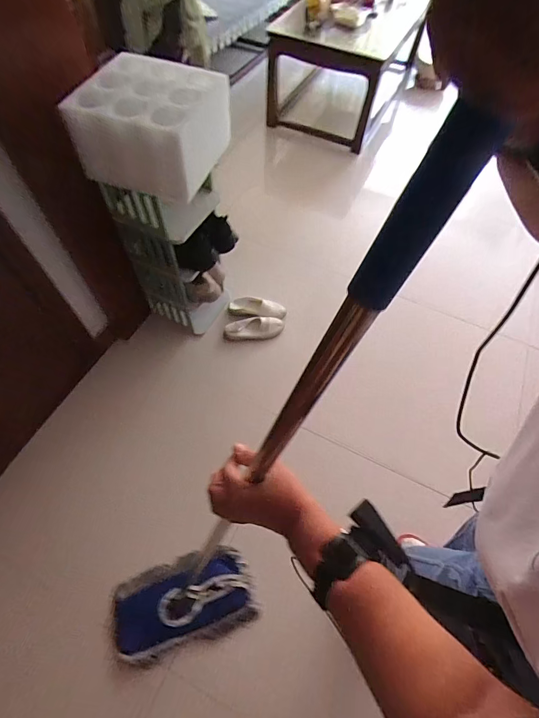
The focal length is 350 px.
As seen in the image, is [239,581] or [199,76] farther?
[239,581]

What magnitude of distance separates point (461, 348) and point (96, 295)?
1.29 m

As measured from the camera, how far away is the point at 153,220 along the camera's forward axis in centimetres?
104.8

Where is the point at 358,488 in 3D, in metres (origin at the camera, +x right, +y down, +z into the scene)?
(0.328, 0.474, 1.299)

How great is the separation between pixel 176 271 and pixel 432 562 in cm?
109.2

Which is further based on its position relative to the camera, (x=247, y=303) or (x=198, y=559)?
(x=247, y=303)

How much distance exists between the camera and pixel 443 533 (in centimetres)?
120.1

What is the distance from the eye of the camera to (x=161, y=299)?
143.1 centimetres

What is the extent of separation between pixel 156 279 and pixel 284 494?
1.09 metres

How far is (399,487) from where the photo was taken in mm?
1276

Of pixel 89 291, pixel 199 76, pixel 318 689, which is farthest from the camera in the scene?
pixel 89 291

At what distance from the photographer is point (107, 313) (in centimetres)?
138.6

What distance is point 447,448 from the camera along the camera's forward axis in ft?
4.06

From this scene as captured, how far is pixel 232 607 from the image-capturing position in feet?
3.48

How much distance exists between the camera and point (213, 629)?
3.398 ft

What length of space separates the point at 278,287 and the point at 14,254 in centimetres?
104.6

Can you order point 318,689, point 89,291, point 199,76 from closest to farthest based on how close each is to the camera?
point 199,76
point 318,689
point 89,291

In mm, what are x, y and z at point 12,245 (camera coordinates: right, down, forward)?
(-733, -324, 1010)

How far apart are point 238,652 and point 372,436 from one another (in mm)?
784

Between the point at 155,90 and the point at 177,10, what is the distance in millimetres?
1419

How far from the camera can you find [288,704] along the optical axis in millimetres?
997

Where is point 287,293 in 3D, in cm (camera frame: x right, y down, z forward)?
(8.8, -32.3, 174.5)

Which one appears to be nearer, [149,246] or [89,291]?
[149,246]
